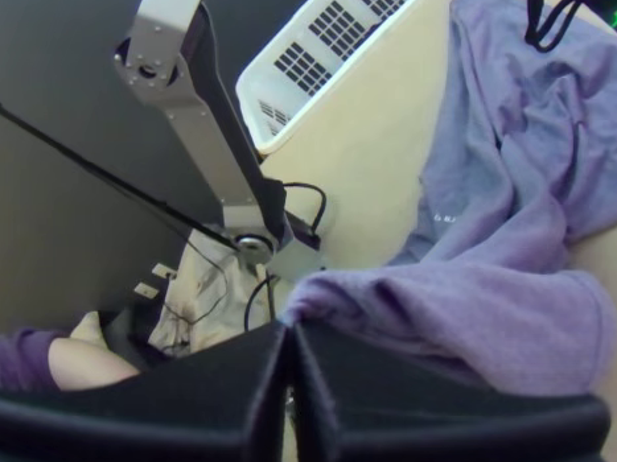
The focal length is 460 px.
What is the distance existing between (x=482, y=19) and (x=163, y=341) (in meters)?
1.874

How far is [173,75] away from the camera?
36.4 cm

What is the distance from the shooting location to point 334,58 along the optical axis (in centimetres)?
109.5

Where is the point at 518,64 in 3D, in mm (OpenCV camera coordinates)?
(252, -196, 473)

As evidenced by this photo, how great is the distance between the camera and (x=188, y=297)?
1.865 m

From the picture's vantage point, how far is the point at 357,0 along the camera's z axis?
1.015 m

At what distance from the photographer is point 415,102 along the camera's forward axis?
58.0cm

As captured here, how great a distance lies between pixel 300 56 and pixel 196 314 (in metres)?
1.166

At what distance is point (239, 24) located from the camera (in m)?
1.455

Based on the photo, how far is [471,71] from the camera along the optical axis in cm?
51.2

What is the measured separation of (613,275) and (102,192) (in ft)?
6.013

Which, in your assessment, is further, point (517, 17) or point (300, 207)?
point (300, 207)

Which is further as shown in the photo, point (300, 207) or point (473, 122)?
point (300, 207)

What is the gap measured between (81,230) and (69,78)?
2.265 ft

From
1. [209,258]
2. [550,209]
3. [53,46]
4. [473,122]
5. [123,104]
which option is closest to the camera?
[550,209]

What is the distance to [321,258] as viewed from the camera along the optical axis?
57.9 cm

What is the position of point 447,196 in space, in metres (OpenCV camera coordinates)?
(0.147, -0.036, 0.465)

